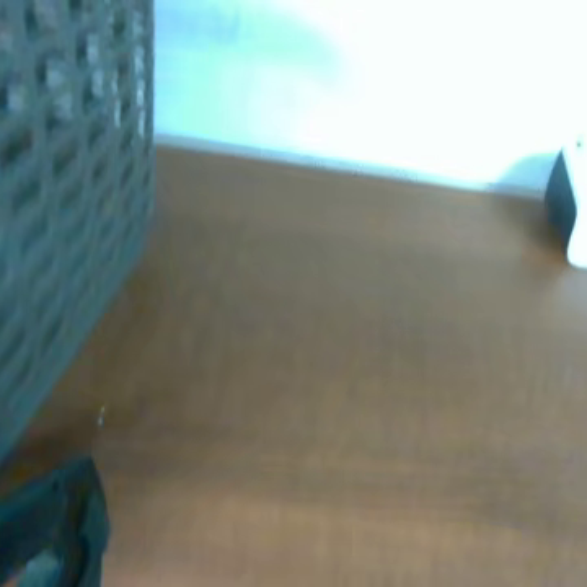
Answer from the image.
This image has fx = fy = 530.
the grey basket at (0, 168) offset from fingertips - 14.9 cm to the left, 2.5 cm up, 14.3 cm forward
